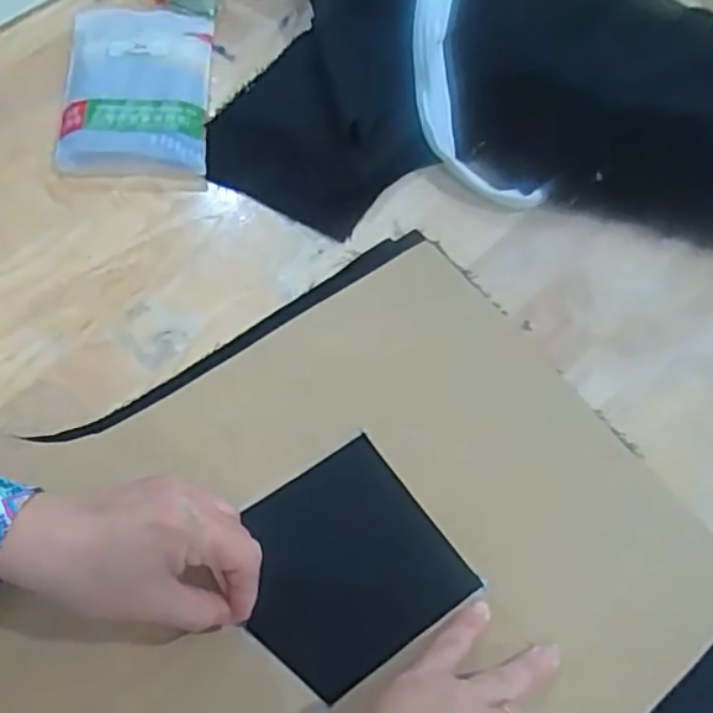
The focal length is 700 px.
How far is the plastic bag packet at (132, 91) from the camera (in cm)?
56.4
